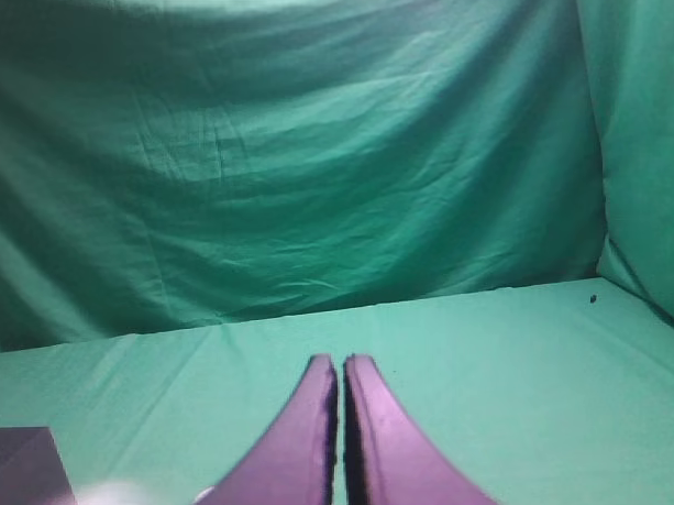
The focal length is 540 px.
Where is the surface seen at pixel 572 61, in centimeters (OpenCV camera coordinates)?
(26.2, -21.3, 59.8)

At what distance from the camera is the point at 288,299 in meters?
0.74

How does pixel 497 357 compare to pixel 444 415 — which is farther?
pixel 497 357

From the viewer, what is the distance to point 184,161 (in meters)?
0.68

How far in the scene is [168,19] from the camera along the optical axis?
0.61 m

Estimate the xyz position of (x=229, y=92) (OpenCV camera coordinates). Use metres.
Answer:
(-0.128, -0.189, 0.636)

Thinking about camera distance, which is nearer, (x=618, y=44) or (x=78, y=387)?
(x=618, y=44)

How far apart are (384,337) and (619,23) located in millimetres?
401

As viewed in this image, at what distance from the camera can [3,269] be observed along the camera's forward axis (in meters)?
0.75

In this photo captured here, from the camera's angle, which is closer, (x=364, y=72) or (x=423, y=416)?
(x=423, y=416)

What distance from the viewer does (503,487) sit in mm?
379

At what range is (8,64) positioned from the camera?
65.1cm

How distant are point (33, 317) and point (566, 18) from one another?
0.79 metres

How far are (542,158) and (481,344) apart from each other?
0.776ft

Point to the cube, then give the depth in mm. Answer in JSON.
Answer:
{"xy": [24, 476], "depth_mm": 389}

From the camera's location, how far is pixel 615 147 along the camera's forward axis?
1.930 feet

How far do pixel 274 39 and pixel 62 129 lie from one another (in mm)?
294

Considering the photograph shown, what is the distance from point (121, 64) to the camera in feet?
2.09
